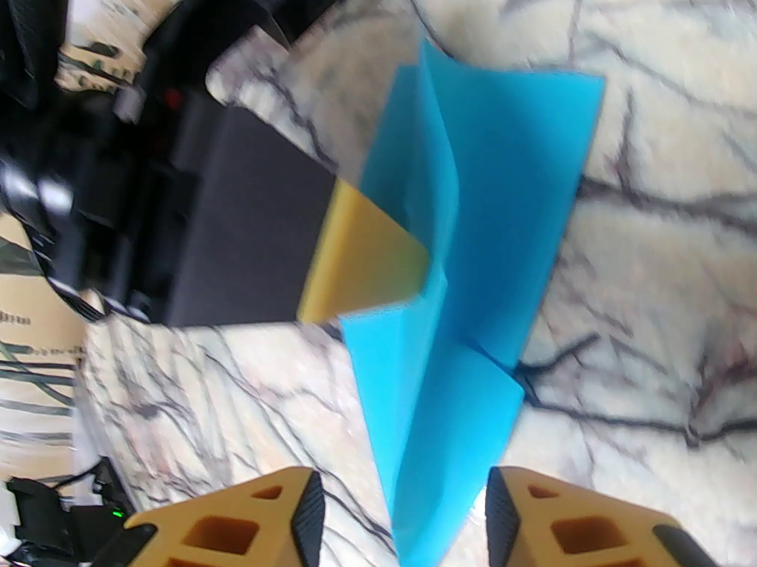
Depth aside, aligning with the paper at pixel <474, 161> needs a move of 2.1 centimetres right and 2.8 centimetres up.
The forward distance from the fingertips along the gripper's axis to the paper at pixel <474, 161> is 11.0 centimetres.
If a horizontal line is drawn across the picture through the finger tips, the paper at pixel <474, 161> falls above it.
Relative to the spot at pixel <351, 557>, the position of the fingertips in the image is higher.
